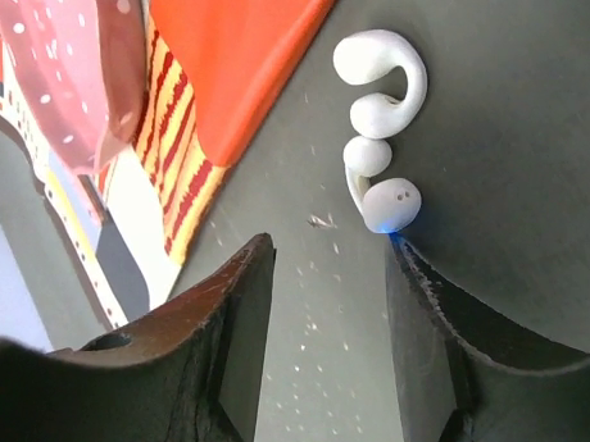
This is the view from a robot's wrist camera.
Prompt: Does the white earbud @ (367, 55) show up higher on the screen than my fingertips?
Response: Yes.

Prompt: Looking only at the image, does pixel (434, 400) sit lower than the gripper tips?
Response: Yes.

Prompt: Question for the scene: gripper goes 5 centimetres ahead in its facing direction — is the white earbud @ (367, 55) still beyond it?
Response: No.

